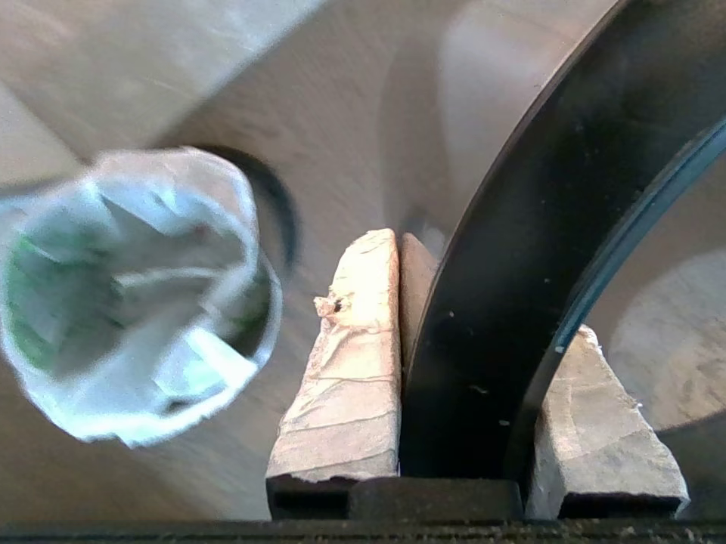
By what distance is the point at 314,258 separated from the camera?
0.721 metres

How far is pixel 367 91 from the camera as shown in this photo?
0.689 metres

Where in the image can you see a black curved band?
(492, 302)

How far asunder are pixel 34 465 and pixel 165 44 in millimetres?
599

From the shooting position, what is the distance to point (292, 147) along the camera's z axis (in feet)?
2.260

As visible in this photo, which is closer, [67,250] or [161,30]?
[67,250]

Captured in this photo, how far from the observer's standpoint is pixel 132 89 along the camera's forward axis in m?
0.642

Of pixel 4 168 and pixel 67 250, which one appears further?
pixel 4 168

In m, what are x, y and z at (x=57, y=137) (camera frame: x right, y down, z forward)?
(-0.380, -0.167, 0.640)

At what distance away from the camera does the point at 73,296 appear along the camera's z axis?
438mm

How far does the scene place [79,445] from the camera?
724 millimetres

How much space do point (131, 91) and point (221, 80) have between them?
0.110 metres

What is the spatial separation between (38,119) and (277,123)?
0.285m

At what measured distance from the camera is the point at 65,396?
40.9 centimetres

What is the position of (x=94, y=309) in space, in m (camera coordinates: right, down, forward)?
(-0.235, 0.033, 0.449)

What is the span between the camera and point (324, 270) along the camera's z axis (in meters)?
0.723

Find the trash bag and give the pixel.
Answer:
[136, 295]

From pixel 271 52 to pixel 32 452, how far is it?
2.093ft
